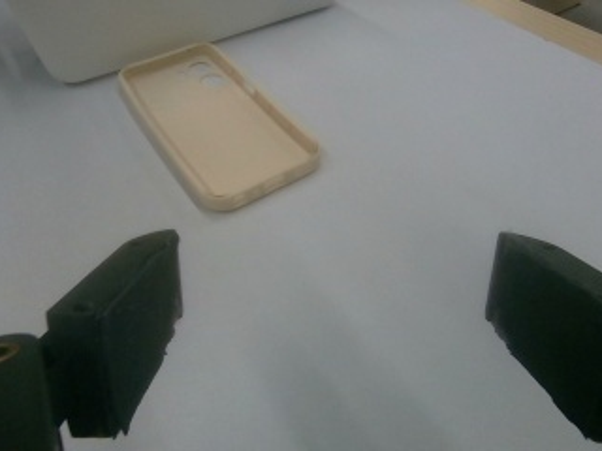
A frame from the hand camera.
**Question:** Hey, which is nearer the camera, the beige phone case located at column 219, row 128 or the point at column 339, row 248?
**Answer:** the point at column 339, row 248

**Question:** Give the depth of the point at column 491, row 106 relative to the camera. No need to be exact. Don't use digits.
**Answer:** two hundred ninety-four millimetres

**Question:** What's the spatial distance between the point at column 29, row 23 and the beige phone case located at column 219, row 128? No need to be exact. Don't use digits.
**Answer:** one hundred forty-four millimetres

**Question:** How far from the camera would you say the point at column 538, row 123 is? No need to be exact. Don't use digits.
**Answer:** two hundred eighty-two millimetres

